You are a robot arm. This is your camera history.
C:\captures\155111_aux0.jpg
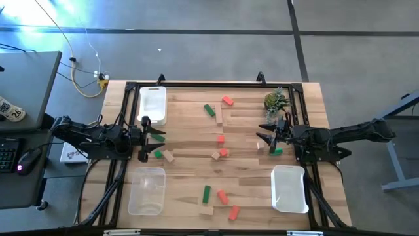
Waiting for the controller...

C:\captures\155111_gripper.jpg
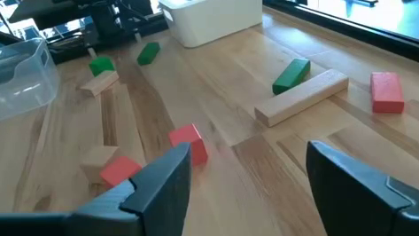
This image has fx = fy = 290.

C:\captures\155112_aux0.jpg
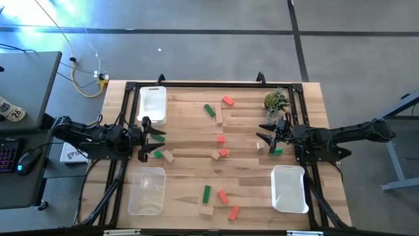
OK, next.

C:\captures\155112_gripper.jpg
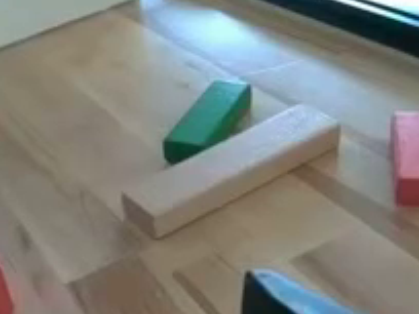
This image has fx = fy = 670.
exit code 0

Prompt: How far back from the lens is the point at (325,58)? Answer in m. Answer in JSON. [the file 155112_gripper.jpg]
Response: {"result_m": 0.479}

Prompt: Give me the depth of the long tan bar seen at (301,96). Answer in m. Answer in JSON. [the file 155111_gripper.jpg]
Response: {"result_m": 0.332}

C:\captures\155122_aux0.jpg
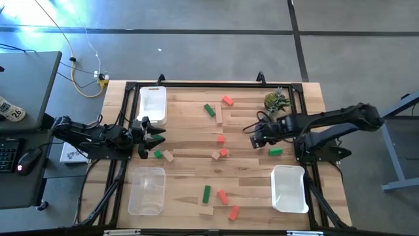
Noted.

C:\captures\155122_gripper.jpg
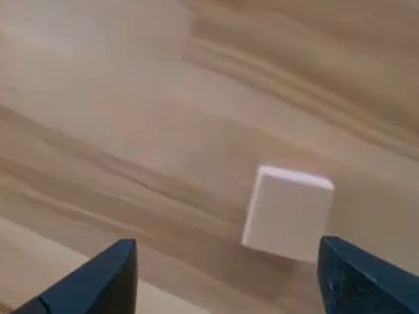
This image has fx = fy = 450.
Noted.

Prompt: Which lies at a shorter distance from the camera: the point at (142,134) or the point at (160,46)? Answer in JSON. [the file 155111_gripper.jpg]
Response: {"result": "point at (142,134)"}

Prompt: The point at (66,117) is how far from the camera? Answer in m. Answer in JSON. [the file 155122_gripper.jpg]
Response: {"result_m": 0.219}

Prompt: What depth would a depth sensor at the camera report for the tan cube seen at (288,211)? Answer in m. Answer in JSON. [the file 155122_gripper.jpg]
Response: {"result_m": 0.177}

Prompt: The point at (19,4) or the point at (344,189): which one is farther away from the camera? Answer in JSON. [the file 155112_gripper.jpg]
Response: {"result": "point at (19,4)"}

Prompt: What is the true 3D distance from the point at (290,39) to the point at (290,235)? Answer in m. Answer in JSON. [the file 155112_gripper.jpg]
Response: {"result_m": 0.218}

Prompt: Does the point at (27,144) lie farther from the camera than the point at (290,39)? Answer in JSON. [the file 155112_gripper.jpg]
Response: {"result": false}

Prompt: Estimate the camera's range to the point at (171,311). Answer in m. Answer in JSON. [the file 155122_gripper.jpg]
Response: {"result_m": 0.218}

